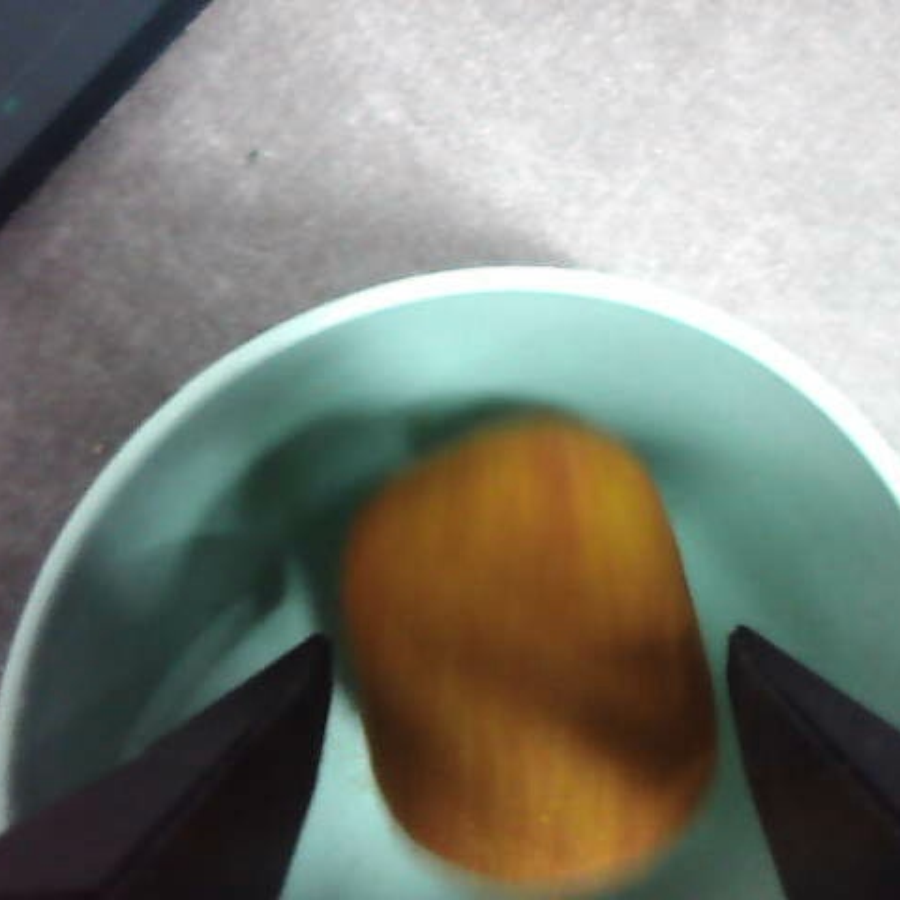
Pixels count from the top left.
TCP correction for the blurred oval fruit at (524,647) ... 2 mm to the left, 10 mm up
gripper-frame up/down to the smooth bowl at (820,469) ... 27 mm up
gripper approach offset of the smooth bowl at (820,469) ... 6 mm
L/R of the smooth bowl at (820,469) w.r.t. gripper ... right
